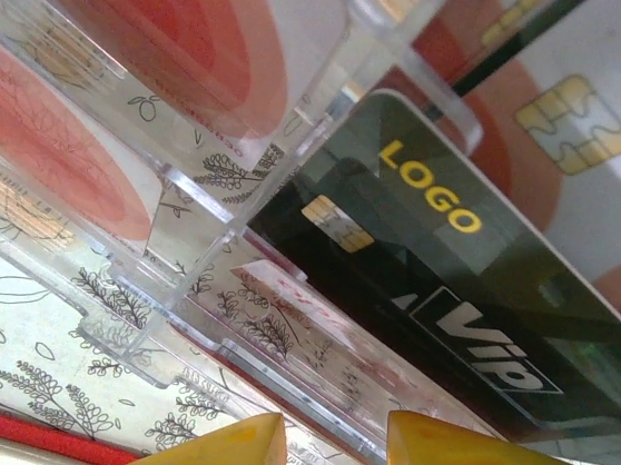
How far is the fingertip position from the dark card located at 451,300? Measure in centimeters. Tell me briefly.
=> Close to 4.3cm.
